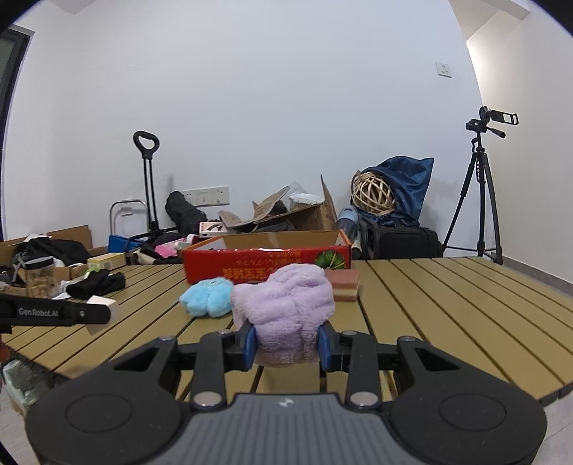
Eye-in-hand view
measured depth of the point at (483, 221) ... 35.1 in
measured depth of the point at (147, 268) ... 27.9 in
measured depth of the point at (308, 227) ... 34.0 in
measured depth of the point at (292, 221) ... 33.9 in
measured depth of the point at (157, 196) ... 51.1 in
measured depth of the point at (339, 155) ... 46.2 in
